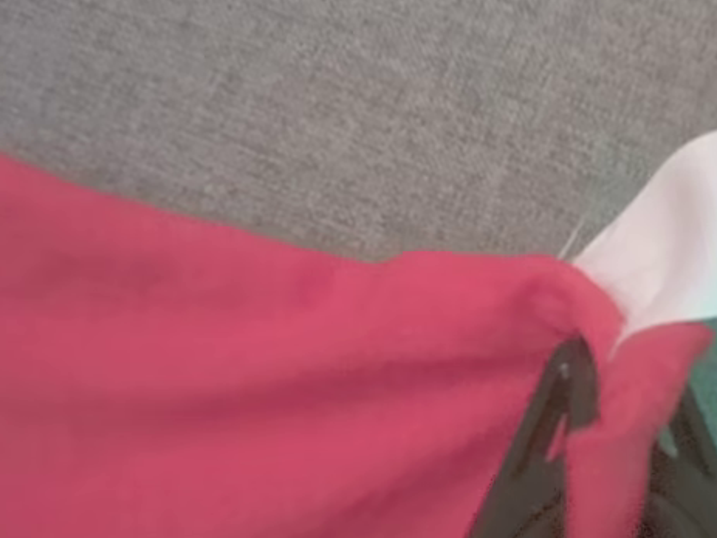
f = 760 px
1. From pixel (544, 115), how far is pixel (614, 419) in cm? No need to be exact. Spell it out.
Six centimetres.
2. Let me know the depth of pixel (248, 490). [cm] No need to be exact. Spell it out.
Eleven centimetres.
3. How far apart, point to point, are pixel (141, 272) and pixel (499, 45) in cm? No need to be exact. Spell it out.
Six centimetres.
4. I'd like the distance from the camera to pixel (318, 272). [cm] No need to be exact. Spell it out.
Twelve centimetres.
5. Looking at this photo, would you say pixel (141, 272) is nearer to the camera than pixel (614, 419)?
No.
6. Compute the norm of the vector from pixel (248, 490) to pixel (308, 186). [cm] No need to be exact. Spell it out.
Five centimetres.
